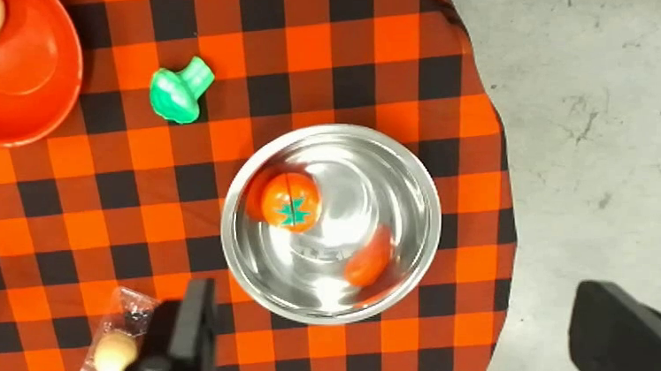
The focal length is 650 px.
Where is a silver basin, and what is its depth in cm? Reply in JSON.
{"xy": [351, 177], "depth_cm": 64.1}
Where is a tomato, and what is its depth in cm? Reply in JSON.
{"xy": [290, 201], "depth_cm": 62.0}
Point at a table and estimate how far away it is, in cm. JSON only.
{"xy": [127, 210], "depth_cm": 66.8}
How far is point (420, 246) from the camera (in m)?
0.597
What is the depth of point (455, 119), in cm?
62.5
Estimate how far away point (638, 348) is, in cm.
13.4
